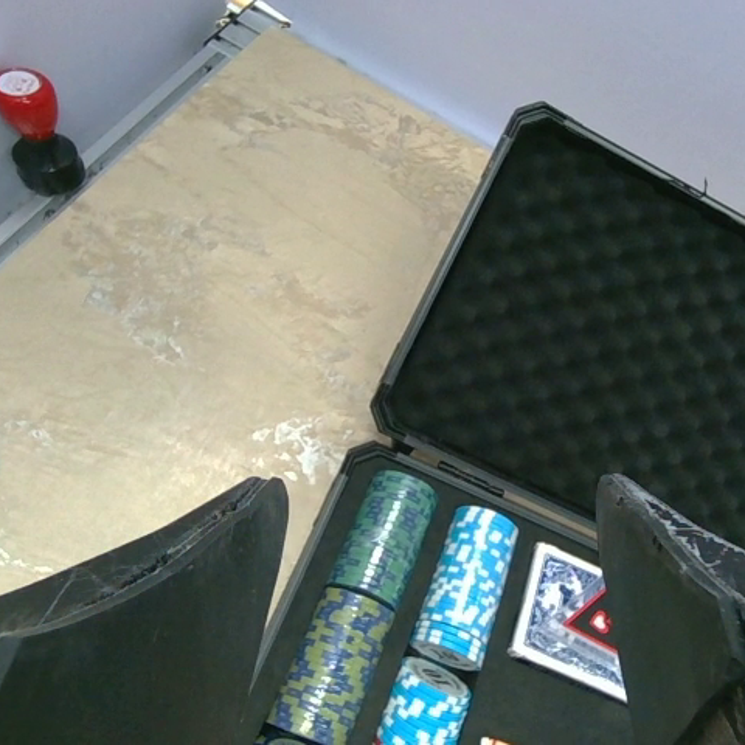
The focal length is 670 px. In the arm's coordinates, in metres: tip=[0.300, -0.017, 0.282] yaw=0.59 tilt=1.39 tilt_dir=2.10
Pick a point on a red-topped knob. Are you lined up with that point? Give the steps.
Red-topped knob: pixel (22, 93)
Where the gripper would land if lowered straight down: (299, 647)
Gap right in the image ≈ -0.213 m
Gap up in the image ≈ 0.306 m
Image right, in the arm's axes = (cos(yaw), sin(yaw)) = (cos(0.59), sin(0.59)) = (0.831, 0.556)
Image up, in the arm's axes = (-sin(yaw), cos(yaw)) = (-0.556, 0.831)
Move = gap right × image right + gap up × image up = -0.213 × (0.831, 0.556) + 0.306 × (-0.556, 0.831) = (-0.347, 0.136) m
Target = tip + move = (0.300, -0.017) + (-0.347, 0.136) = (-0.047, 0.119) m
Distance to move = √((-0.347)² + 0.136²) = 0.373 m
Lined up (within 0.02 m)? 0.373 ≥ 0.02, so no
